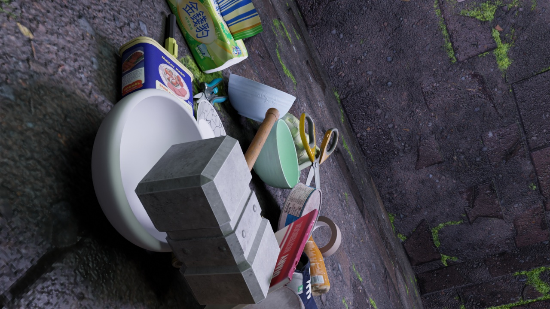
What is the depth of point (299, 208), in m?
0.807
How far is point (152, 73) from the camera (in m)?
0.519
